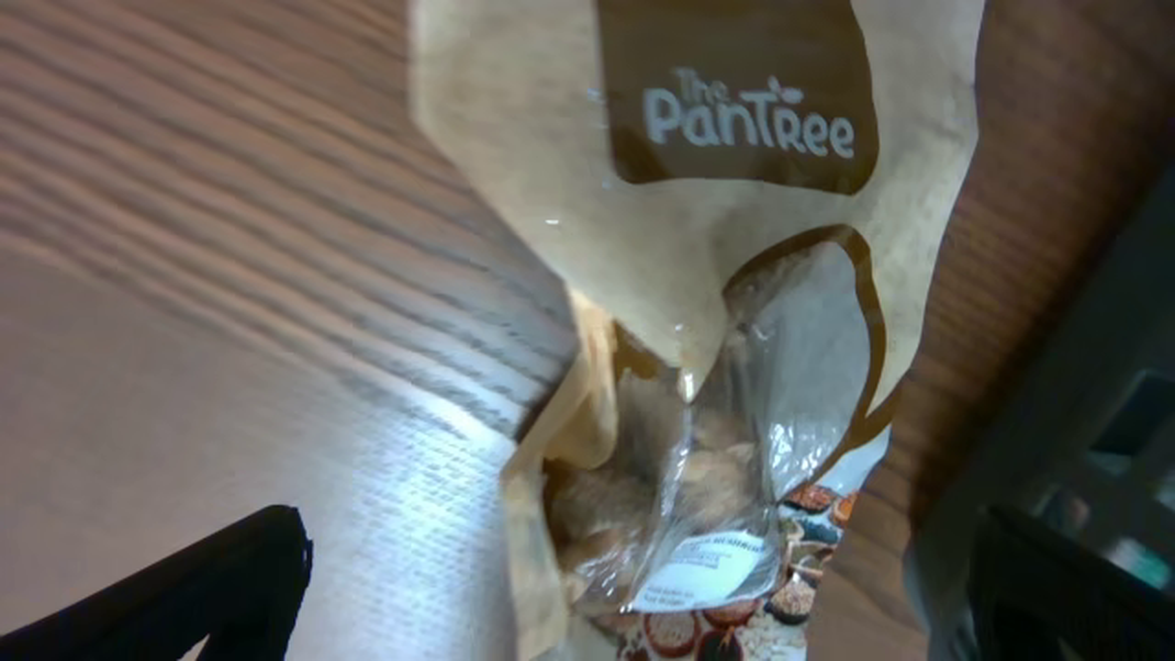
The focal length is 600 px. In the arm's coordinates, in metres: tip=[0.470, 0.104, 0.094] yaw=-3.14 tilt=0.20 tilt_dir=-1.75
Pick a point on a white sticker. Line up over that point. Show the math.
White sticker: pixel (720, 570)
Where the gripper would land: (578, 362)
Error right in the image ≈ 0.045 m
Error up in the image ≈ -0.062 m
Image right, in the arm's axes = (cos(yaw), sin(yaw)) = (cos(-3.14), sin(-3.14)) = (-1.000, -0.002)
Image up, in the arm's axes = (-sin(yaw), cos(yaw)) = (0.002, -1.000)
Move = error right × image right + error up × image up = 0.045 × (-1.000, -0.002) + (-0.062) × (0.002, -1.000) = (-0.045, 0.062) m
Target = tip + move = (0.470, 0.104) + (-0.045, 0.062) = (0.425, 0.166) m
Length of the move = √((-0.045)² + 0.062²) = 0.077 m
Lined up already (within 0.02 m)? 0.077 ≥ 0.02, so no
